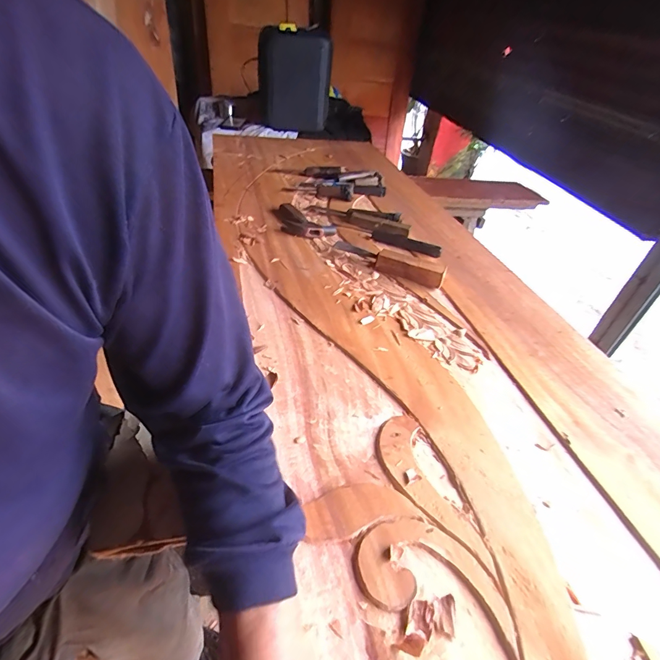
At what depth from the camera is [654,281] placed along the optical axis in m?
1.27

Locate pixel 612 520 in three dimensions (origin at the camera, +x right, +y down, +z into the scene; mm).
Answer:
(293, 197, 394)

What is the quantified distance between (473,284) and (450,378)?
0.28 meters

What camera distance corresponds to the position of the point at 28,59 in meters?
0.14

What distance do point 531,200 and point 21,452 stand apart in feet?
4.33

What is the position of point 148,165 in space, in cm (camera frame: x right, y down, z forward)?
(-8.8, -7.9, 18.3)

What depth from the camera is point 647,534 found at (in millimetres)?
387

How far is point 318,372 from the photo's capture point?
1.671ft

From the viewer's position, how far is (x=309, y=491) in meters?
0.38

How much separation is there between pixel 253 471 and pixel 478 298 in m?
0.54

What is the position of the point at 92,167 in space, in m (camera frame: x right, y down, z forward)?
(-0.103, -0.070, 0.164)

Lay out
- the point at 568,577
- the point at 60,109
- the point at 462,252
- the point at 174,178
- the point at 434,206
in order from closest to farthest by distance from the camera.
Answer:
the point at 60,109, the point at 174,178, the point at 568,577, the point at 462,252, the point at 434,206

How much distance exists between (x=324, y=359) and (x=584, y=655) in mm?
377

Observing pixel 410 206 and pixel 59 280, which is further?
pixel 410 206

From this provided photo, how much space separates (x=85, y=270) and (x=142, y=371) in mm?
110

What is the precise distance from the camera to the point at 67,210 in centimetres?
16.3

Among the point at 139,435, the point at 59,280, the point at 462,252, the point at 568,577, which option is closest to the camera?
the point at 59,280

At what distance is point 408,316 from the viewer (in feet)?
2.03

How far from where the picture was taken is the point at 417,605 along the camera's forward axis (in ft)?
1.02

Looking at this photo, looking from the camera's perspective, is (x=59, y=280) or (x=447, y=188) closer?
(x=59, y=280)

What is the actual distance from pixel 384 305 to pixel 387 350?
0.11m

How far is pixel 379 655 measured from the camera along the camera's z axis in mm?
288

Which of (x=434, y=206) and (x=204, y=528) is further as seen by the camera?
(x=434, y=206)
